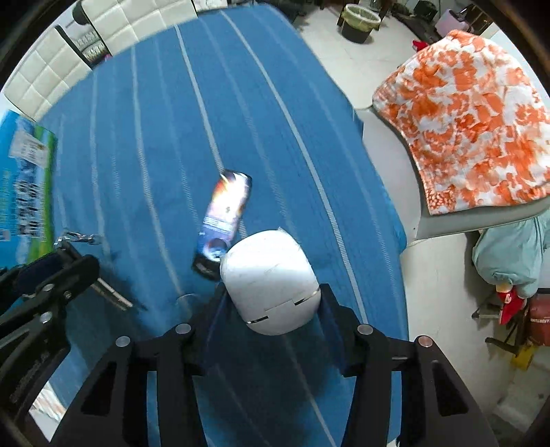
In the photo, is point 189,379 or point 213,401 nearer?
point 189,379

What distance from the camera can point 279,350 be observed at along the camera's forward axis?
15.6cm

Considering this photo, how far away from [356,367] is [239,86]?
0.223 m

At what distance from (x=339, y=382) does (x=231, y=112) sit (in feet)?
0.864

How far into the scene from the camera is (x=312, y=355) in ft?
0.511

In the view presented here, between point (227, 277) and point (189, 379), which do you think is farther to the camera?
point (227, 277)

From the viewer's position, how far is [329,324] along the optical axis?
8.9 centimetres

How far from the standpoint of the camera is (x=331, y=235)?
0.159m

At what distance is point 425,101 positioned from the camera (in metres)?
0.320

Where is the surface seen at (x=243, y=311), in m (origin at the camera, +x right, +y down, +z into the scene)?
(-0.015, 0.040, 0.102)

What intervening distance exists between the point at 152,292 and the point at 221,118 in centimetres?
16.1

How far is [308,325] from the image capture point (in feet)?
0.516

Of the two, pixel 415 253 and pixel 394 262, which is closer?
pixel 394 262

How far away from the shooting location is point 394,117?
16.84 inches

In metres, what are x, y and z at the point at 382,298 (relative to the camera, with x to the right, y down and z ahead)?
(0.093, 0.055, 0.158)

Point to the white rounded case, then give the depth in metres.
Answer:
(270, 282), 0.100 metres

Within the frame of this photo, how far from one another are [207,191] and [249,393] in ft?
0.601

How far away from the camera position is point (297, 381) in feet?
0.507
